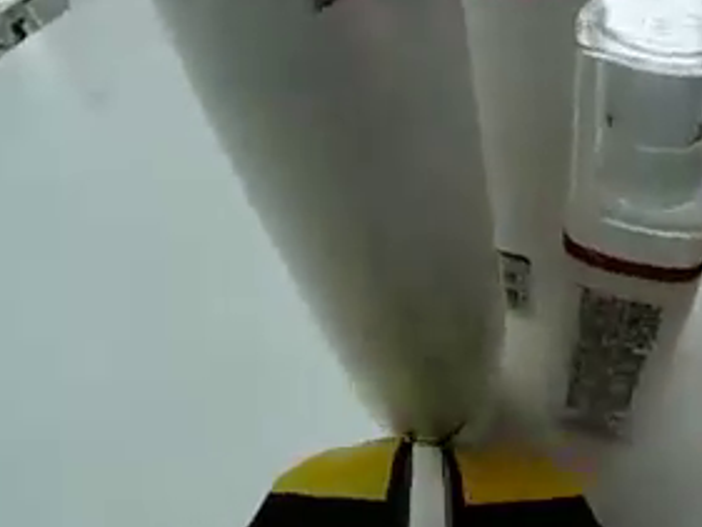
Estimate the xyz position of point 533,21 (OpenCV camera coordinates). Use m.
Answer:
(0.035, -0.047, 0.091)

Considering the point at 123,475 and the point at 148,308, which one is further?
the point at 148,308

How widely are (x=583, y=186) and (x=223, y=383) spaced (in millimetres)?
151

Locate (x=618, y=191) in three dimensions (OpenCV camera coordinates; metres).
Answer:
(0.043, -0.011, 0.077)

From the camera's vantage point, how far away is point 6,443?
0.193 m

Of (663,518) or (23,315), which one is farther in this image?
(23,315)

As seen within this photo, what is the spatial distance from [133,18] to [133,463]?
61.5 centimetres

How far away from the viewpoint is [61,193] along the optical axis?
0.325m

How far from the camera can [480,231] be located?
91mm

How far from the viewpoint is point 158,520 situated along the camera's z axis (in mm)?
158

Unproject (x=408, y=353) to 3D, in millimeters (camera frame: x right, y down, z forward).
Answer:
(10, 16, 93)

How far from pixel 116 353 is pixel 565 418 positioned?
18.0 cm

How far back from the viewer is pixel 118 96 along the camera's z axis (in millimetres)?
414

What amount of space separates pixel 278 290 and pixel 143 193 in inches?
5.15

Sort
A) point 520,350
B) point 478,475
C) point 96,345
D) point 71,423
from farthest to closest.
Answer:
1. point 96,345
2. point 71,423
3. point 520,350
4. point 478,475

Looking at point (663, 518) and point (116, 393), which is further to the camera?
point (116, 393)

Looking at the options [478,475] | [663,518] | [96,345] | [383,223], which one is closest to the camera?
[383,223]

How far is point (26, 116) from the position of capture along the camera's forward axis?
0.467 metres

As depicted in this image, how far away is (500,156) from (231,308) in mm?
136

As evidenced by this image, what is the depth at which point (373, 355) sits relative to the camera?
9.3 centimetres

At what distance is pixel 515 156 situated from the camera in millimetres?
117

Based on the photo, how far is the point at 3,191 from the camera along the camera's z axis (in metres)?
0.357

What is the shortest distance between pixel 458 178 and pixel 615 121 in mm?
26
